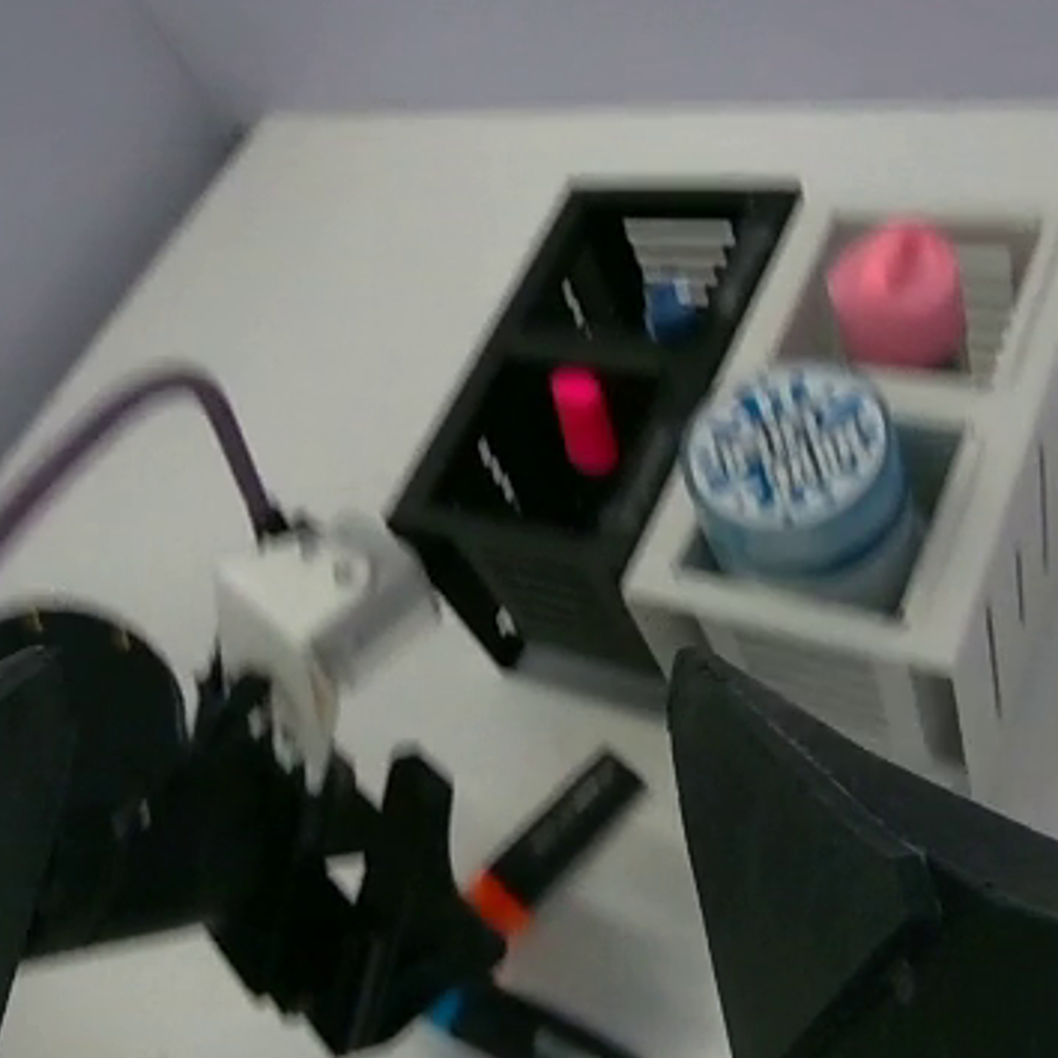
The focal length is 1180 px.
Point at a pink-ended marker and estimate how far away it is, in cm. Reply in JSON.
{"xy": [587, 431], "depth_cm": 46.4}
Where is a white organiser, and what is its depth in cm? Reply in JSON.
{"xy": [919, 682], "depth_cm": 36.9}
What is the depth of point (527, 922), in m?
0.48
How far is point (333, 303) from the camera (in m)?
0.77
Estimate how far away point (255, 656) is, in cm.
34.0
